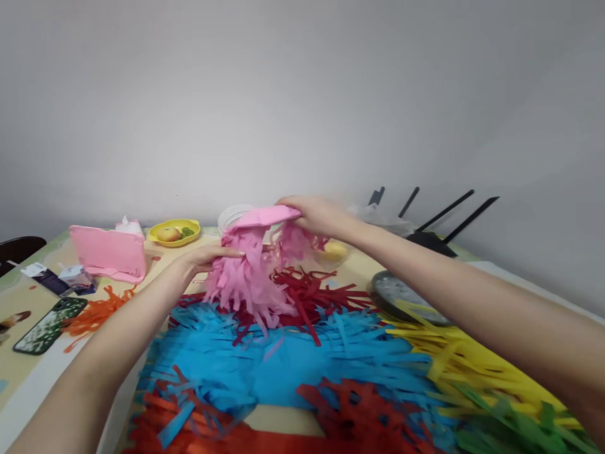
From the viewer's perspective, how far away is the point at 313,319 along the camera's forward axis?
0.464 meters

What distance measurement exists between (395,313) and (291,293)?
212 millimetres

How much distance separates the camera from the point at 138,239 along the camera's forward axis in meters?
0.404

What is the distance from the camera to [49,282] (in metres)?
0.284

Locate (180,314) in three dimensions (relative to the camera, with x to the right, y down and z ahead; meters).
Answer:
(-0.255, 0.265, 0.382)

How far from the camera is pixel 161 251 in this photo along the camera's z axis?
55.6 centimetres

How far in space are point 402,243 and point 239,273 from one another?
20.8 centimetres

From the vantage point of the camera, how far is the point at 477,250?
932 mm

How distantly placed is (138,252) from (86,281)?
16.4 centimetres

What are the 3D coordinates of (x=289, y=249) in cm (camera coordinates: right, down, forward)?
(-2.6, 5.8, 41.1)

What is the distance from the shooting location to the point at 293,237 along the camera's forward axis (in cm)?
39.0

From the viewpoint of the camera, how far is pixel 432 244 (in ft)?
3.009

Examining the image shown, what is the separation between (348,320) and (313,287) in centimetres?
9.6

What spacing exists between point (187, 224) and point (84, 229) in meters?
0.353

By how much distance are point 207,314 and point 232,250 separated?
0.778ft

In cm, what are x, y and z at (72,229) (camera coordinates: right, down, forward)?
(-61.4, 1.0, 36.3)

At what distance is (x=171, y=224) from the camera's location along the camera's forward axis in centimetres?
67.2

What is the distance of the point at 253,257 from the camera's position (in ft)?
0.972
